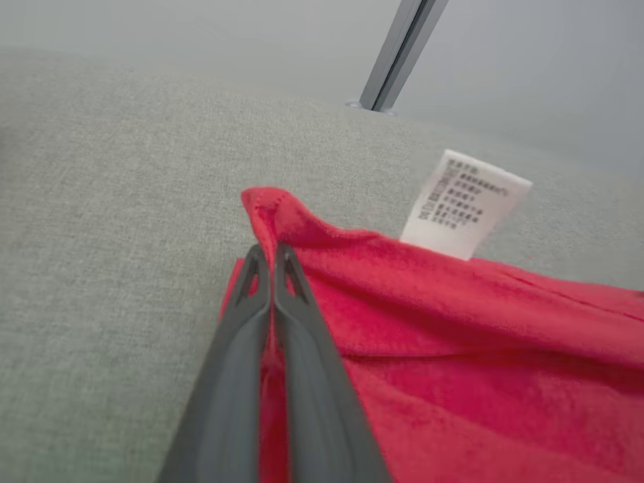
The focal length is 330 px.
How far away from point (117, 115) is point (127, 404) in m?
0.18

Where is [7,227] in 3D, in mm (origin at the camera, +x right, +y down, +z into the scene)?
(-135, -6, 123)

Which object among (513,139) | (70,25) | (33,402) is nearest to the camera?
(33,402)

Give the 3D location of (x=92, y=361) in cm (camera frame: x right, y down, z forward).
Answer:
(-7.9, 4.2, 10.4)

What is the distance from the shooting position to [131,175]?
6.35 inches

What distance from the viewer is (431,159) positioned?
26.0cm

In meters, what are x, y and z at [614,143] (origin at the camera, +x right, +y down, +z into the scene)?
(0.569, -0.192, 0.682)

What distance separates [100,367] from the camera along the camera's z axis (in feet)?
0.34

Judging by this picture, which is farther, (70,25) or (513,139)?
(513,139)

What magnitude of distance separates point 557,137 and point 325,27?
49.5 centimetres

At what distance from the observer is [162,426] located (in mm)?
100

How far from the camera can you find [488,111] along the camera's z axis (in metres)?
0.61

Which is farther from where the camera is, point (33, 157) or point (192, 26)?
point (192, 26)

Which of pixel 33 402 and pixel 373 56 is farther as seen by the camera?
pixel 373 56

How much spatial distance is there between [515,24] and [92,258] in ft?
2.07

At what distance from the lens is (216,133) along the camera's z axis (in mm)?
207

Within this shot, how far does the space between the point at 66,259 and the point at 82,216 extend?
0.03 metres

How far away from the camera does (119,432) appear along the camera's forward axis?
0.10 m

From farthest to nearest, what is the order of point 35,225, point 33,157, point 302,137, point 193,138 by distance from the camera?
point 302,137, point 193,138, point 33,157, point 35,225

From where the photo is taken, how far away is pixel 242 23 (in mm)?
459

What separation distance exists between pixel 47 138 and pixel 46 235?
0.07 metres

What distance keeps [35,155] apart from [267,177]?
124mm

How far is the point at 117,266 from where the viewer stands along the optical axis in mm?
127
